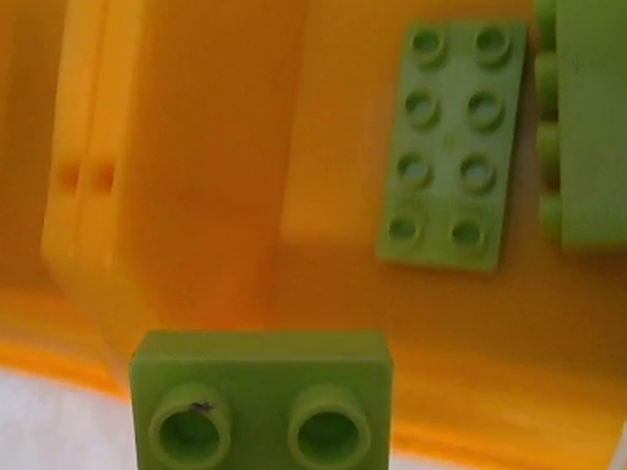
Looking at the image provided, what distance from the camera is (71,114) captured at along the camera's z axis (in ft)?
0.45

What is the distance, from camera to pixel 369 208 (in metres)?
0.19

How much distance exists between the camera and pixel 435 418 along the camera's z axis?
14.4cm

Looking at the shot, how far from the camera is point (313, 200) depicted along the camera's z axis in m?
0.20

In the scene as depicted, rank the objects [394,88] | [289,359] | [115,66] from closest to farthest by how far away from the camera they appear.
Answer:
[289,359] → [115,66] → [394,88]

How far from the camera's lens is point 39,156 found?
237mm

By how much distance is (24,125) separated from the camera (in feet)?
0.79

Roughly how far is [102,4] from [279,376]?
0.10m

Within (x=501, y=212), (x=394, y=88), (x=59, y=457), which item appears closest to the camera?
(x=501, y=212)

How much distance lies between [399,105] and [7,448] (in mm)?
185

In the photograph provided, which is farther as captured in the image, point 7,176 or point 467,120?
point 7,176

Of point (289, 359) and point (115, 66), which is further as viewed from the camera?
point (115, 66)

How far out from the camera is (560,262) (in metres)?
0.17

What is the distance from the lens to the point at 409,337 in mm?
184

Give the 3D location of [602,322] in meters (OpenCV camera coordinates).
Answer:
(0.071, 0.022, 0.168)

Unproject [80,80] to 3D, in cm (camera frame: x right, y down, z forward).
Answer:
(-4.9, -3.2, 13.8)

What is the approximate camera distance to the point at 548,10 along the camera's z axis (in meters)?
0.16

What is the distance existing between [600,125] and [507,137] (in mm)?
29

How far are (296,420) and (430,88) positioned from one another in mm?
123

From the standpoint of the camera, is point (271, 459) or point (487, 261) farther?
point (487, 261)

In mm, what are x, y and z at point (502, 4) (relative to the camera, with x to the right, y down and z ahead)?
(50, -61, 186)

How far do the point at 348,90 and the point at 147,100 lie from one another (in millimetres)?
77

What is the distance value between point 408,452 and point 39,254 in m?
0.15
